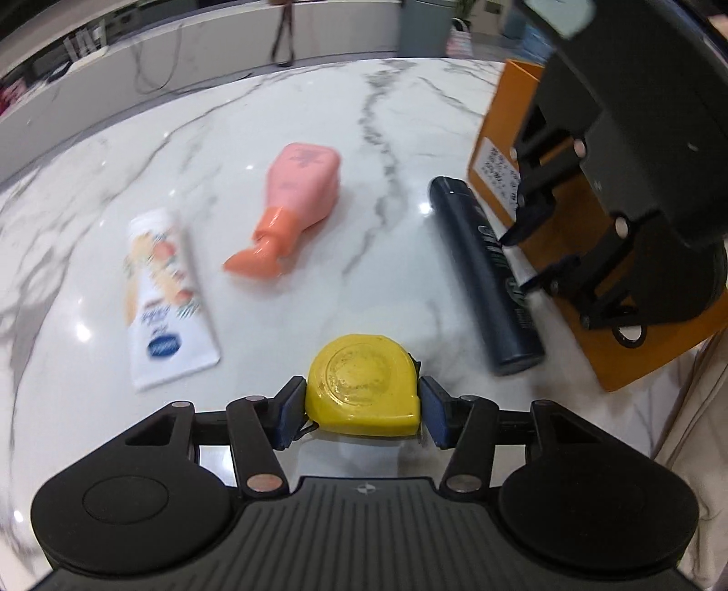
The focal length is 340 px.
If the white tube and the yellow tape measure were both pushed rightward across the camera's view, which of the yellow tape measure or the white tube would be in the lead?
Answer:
the yellow tape measure
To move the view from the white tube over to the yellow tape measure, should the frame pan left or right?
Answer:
right
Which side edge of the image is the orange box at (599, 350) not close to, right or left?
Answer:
left
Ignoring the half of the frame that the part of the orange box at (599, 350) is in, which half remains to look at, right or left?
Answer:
left
